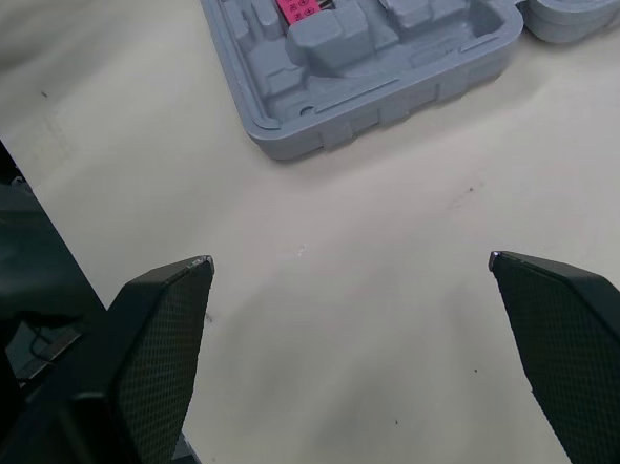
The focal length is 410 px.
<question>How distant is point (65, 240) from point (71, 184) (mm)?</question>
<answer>The distance is about 31 mm.</answer>
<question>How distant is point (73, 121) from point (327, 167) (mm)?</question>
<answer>The distance is about 145 mm.</answer>
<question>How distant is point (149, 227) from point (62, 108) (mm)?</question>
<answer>The distance is about 107 mm.</answer>
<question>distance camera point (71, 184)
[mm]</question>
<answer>Somewhere near 197 mm.</answer>
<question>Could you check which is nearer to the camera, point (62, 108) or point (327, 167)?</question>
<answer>Looks like point (327, 167).</answer>
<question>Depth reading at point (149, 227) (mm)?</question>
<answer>Roughly 175 mm from the viewpoint.</answer>
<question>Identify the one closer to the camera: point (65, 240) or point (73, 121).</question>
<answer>That's point (65, 240).</answer>
